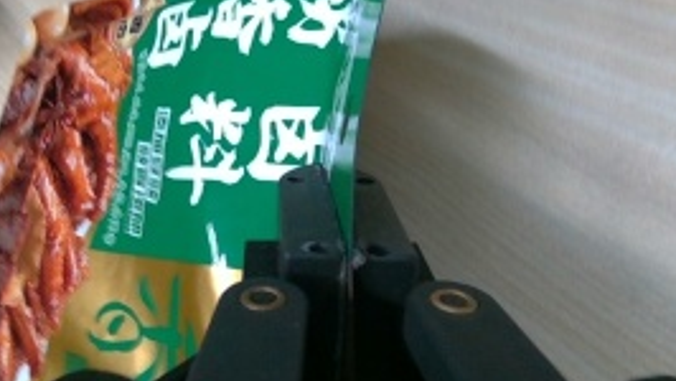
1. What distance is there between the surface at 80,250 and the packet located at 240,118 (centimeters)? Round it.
Roughly 7 cm.
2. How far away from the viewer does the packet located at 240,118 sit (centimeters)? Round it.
Maybe 14 cm.
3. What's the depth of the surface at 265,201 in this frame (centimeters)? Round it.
That's 13 cm.
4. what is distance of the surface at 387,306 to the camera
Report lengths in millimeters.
79 mm, roughly.
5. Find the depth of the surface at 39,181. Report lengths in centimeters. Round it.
Close to 18 cm.
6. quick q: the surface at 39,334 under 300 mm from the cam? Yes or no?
Yes
